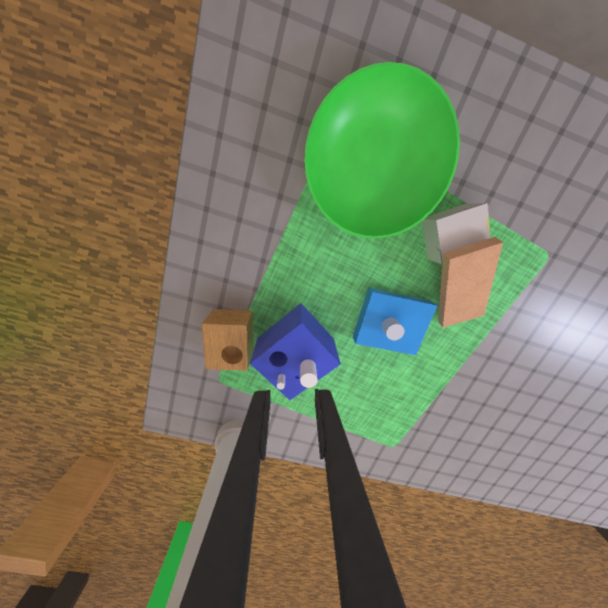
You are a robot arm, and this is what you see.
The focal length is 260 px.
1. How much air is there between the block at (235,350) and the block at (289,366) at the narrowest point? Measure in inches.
0.3
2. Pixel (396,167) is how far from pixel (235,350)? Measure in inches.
13.2
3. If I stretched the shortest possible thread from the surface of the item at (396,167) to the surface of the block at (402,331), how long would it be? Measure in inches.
3.1
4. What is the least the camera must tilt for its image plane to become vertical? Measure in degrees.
69
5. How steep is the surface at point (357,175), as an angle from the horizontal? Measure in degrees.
0
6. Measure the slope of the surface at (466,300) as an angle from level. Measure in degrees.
22
